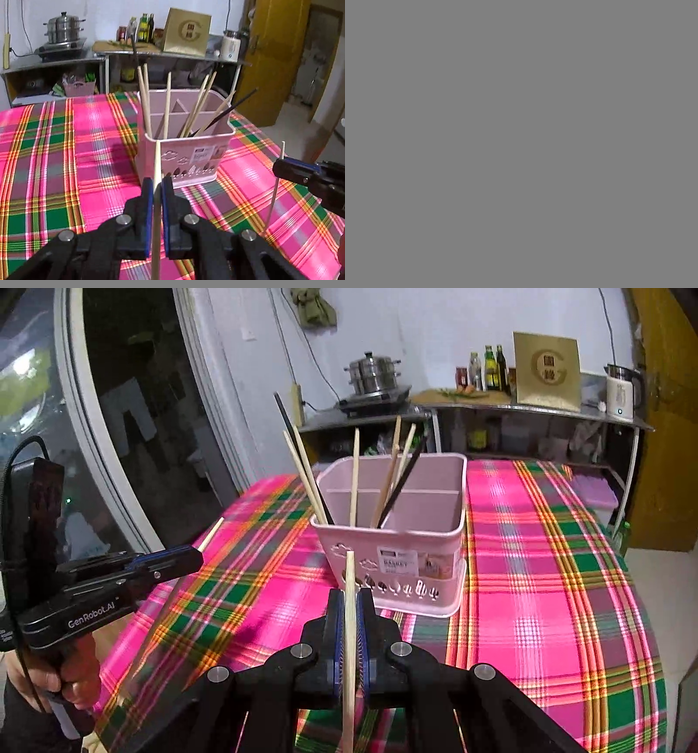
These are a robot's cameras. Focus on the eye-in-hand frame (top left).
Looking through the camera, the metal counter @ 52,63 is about 875 mm away.
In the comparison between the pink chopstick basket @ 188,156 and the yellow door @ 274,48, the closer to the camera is the pink chopstick basket.
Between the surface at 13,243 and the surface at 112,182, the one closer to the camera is the surface at 13,243.
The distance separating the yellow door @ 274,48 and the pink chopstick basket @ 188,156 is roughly 1708 mm.
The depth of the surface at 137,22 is 1295 mm.
